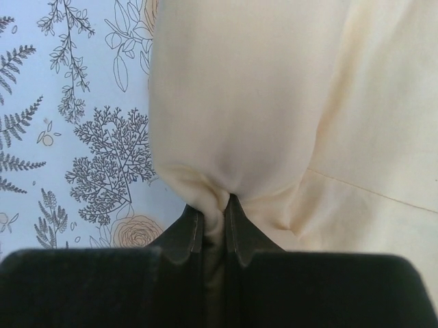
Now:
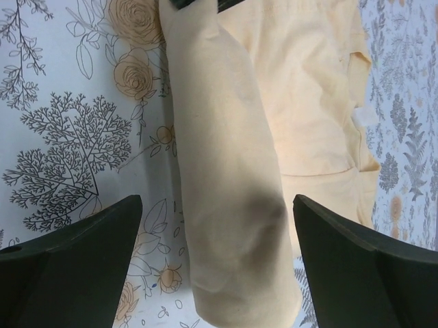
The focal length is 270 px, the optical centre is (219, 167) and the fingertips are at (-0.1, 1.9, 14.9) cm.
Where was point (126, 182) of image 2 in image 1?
[156, 195]
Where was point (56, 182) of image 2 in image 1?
[99, 186]
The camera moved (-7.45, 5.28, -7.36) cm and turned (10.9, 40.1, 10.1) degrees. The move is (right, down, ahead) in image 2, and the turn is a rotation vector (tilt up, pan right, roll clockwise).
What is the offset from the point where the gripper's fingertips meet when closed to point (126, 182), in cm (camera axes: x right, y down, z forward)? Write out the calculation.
Same point in image 1: (156, 195)
Lens distortion: small
Without the rotation = (156, 195) rotated by (-10.9, -40.1, -10.1) degrees = (-138, 331)
Shift in x = -138 - 126 = -264 px
Pixels from centre = -138 - 219 = -357 px
Depth = (focal length · move right - pixels from centre · move ahead) / shift = (270 · (-7.45) - (-357) · (-7.36)) / (-264) = (-2011.5 - 2627.52) / (-264) = -4639.02 / (-264) = 17.6 cm
Right of the camera = (x - centre x) · depth / focal length = (126 - 219) · 17.6 / 270 = -6.1 cm
Down from the camera = (y - centre y) · depth / focal length = (182 - 167) · 17.6 / 270 = 1.0 cm
From the fingertips = (right, down, depth) - fingertips = (-6.1, 1.0, 17.6) - (-0.1, 1.9, 14.9) = (-6.0, -0.9, 2.7) cm
If I closed now, would that point be between the fingertips? no
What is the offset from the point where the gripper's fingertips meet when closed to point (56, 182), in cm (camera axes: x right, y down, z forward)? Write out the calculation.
Same point in image 1: (99, 186)
Lens distortion: small
Without the rotation = (99, 186) rotated by (-10.9, -40.1, -10.1) degrees = (-343, 372)
Shift in x = -343 - 56 = -399 px
Pixels from centre = -343 - 219 = -562 px
Depth = (focal length · move right - pixels from centre · move ahead) / shift = (270 · (-7.45) - (-562) · (-7.36)) / (-399) = (-2011.5 - 4136.32) / (-399) = -6147.82 / (-399) = 15.4 cm
Right of the camera = (x - centre x) · depth / focal length = (56 - 219) · 15.4 / 270 = -9.3 cm
Down from the camera = (y - centre y) · depth / focal length = (182 - 167) · 15.4 / 270 = 0.9 cm
From the fingertips = (right, down, depth) - fingertips = (-9.3, 0.9, 15.4) - (-0.1, 1.9, 14.9) = (-9.2, -1.0, 0.5) cm
If I closed now, would that point be between the fingertips? no
